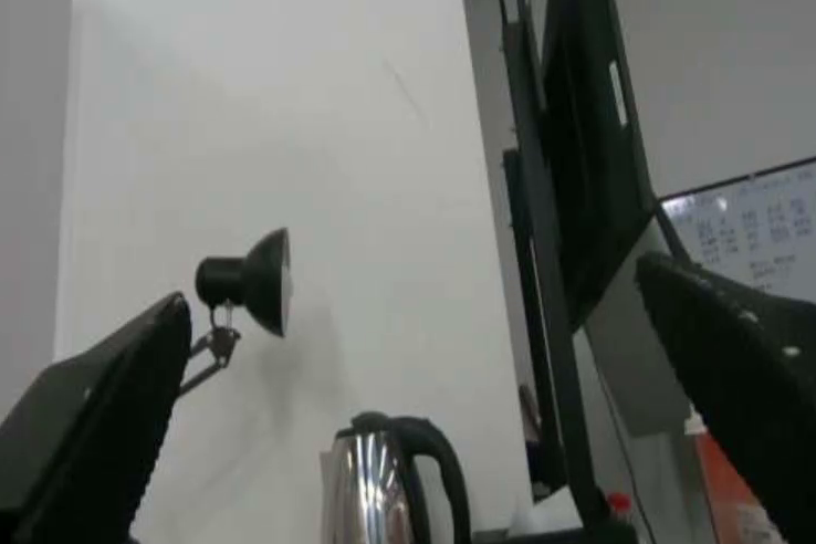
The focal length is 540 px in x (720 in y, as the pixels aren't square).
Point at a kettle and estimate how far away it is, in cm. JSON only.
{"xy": [387, 524], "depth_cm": 68.3}
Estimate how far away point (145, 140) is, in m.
0.99
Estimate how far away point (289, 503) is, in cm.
84.5
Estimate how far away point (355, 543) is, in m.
0.69
